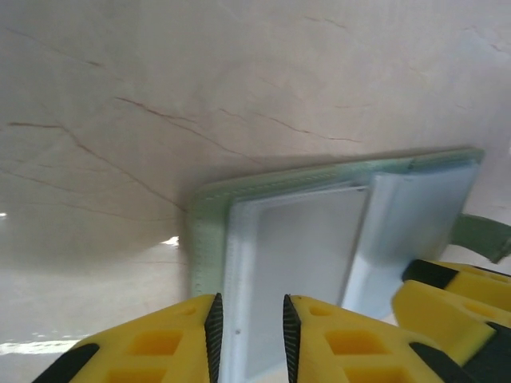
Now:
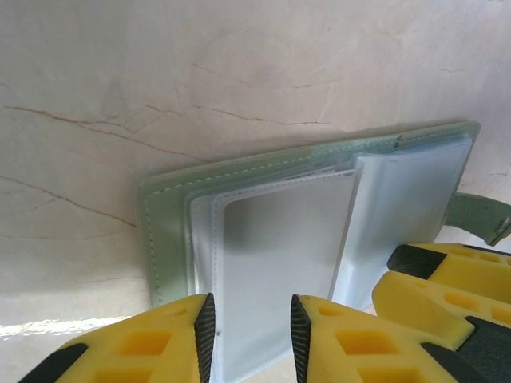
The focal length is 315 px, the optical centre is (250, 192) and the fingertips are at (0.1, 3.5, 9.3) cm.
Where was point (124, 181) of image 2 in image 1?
[189, 172]
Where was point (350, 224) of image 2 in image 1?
[363, 235]
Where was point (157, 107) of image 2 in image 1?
[228, 111]
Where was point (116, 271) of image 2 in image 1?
[167, 255]
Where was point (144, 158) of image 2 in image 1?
[209, 154]
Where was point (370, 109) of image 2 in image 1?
[395, 133]
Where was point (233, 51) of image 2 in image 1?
[294, 71]
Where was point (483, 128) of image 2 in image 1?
[488, 156]
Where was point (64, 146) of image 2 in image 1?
[149, 135]
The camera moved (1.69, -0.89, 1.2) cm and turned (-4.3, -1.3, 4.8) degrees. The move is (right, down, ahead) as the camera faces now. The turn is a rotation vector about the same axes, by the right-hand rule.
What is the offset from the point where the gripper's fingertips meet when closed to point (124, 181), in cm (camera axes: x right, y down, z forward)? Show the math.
Same point in image 1: (189, 172)
Lens distortion: small
With the camera's turn undone = (189, 172) rotated by (4.3, 1.3, -4.8) degrees = (194, 153)
Shift in x = 194 - 124 = 70 px
Pixels from centre = 194 - 250 = -56 px
Depth = (focal length · move right - pixels from centre · move ahead) / shift = (315 · 1.69 - (-56) · 1.2) / 70 = (532.35 - (-67.2)) / 70 = 599.55 / 70 = 8.6 cm
Right of the camera = (x - centre x) · depth / focal length = (124 - 250) · 8.6 / 315 = -3.4 cm
Down from the camera = (y - centre y) · depth / focal length = (181 - 192) · 8.6 / 315 = -0.3 cm
From the fingertips = (right, down, depth) - fingertips = (-3.4, -0.3, 8.6) - (0.1, 3.5, 9.3) = (-3.5, -3.8, -0.7) cm
Is that point where the fingertips would close? no
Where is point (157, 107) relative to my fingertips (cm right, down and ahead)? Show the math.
Same point in image 1: (228, 111)
Lens distortion: small
With the camera's turn undone = (228, 111) rotated by (4.3, 1.3, -4.8) degrees = (227, 87)
Shift in x = 227 - 157 = 70 px
Pixels from centre = 227 - 250 = -23 px
Depth = (focal length · move right - pixels from centre · move ahead) / shift = (315 · 1.69 - (-23) · 1.2) / 70 = (532.35 - (-27.6)) / 70 = 559.95 / 70 = 8.0 cm
Right of the camera = (x - centre x) · depth / focal length = (157 - 250) · 8.0 / 315 = -2.4 cm
Down from the camera = (y - centre y) · depth / focal length = (107 - 192) · 8.0 / 315 = -2.2 cm
From the fingertips = (right, down, depth) - fingertips = (-2.4, -2.2, 8.0) - (0.1, 3.5, 9.3) = (-2.5, -5.7, -1.3) cm
Is that point where the fingertips would close? no
